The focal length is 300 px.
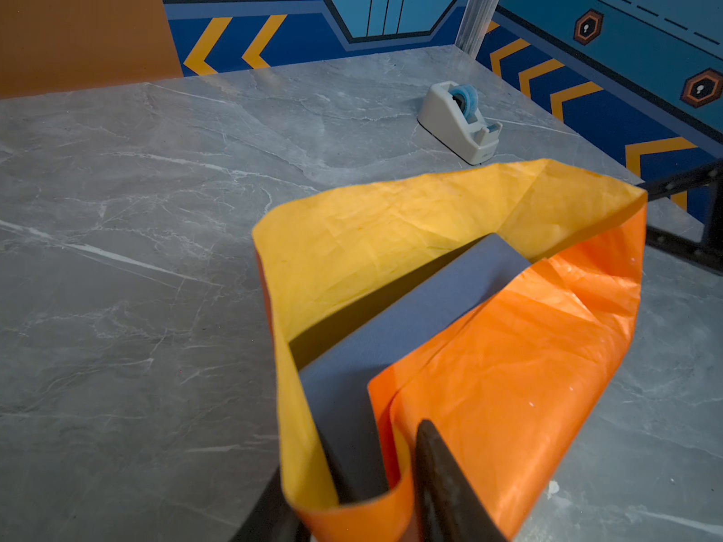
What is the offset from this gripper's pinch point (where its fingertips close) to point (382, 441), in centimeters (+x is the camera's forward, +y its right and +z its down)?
(0.1, 0.4, 0.2)

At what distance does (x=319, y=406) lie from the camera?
0.101 meters

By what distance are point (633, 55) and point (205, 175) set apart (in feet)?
2.177

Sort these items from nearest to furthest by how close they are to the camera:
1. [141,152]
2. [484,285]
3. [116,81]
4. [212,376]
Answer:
1. [484,285]
2. [212,376]
3. [141,152]
4. [116,81]

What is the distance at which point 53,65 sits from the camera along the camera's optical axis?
363 millimetres

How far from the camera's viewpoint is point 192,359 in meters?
0.226

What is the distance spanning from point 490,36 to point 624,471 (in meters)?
0.750

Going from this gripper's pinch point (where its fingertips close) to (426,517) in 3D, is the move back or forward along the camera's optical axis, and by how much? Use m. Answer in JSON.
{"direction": "back", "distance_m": 0.020}

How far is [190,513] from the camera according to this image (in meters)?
0.181

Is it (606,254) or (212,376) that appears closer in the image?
(606,254)

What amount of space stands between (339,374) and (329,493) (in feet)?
0.110

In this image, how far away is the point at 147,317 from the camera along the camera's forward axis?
0.237 m

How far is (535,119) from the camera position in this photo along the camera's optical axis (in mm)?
516

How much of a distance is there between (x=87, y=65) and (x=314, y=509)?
0.536m

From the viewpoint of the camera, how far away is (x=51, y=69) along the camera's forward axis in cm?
36.6

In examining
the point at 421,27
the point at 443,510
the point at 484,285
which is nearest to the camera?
the point at 443,510

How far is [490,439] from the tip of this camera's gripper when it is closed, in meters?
0.040

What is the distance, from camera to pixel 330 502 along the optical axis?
0.250ft

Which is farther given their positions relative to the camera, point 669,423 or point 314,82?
point 314,82

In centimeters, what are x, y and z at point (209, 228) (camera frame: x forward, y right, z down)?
(29.0, -14.3, -3.8)

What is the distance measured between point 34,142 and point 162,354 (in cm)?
27.5

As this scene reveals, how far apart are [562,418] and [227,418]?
0.196m

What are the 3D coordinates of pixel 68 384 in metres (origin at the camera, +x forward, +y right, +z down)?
(0.206, -0.192, 0.070)

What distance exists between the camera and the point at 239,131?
37.4 centimetres

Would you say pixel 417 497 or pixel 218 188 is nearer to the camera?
pixel 417 497

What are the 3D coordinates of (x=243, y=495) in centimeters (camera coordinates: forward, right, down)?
(18.9, -7.1, 12.8)

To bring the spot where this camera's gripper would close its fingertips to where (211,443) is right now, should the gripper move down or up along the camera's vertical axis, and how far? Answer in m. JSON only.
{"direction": "down", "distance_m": 0.055}
